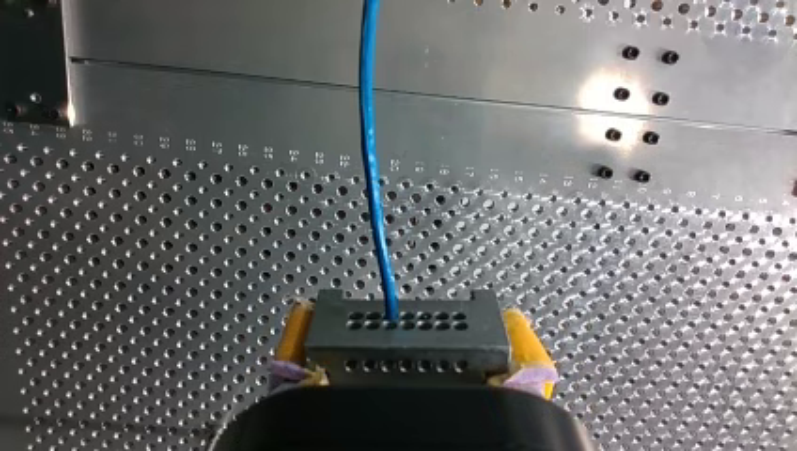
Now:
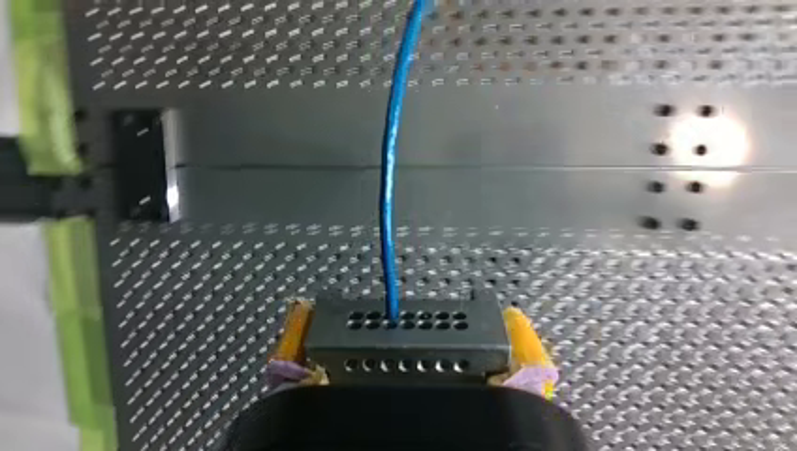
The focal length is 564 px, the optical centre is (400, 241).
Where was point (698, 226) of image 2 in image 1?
[648, 178]
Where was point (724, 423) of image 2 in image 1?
[649, 376]
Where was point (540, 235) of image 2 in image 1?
[491, 177]
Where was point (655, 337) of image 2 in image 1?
[593, 288]
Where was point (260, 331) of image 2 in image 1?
[176, 260]
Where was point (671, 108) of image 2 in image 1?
[639, 50]
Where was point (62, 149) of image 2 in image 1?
out of view
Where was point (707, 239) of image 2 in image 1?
[656, 192]
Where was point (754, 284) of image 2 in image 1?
[695, 241]
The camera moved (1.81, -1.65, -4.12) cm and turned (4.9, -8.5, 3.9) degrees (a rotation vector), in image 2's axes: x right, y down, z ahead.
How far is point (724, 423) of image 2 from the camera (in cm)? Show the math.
In image 1: (649, 376)
Lens distortion: small
Corrected for the turn = (649, 376) rotated by (-4.9, 8.5, -3.9) degrees = (776, 420)
Parallax in x = 776 - 724 = 52 px
Pixels from centre = 776 - 400 = 376 px
Depth = (focal length * move right - pixels from centre * move ahead) / parallax = (564 * 1.81 - 376 * (-4.12)) / 52 = (1020.84 - (-1549.12)) / 52 = 2569.96 / 52 = 49.4 cm
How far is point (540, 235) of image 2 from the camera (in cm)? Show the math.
In image 1: (491, 177)
Lens distortion: small
Corrected for the turn = (491, 177) rotated by (-4.9, 8.5, -3.9) degrees = (576, 215)
Parallax in x = 576 - 540 = 36 px
Pixels from centre = 576 - 400 = 176 px
Depth = (focal length * move right - pixels from centre * move ahead) / parallax = (564 * 1.81 - 176 * (-4.12)) / 36 = (1020.84 - (-725.12)) / 36 = 1745.96 / 36 = 48.5 cm
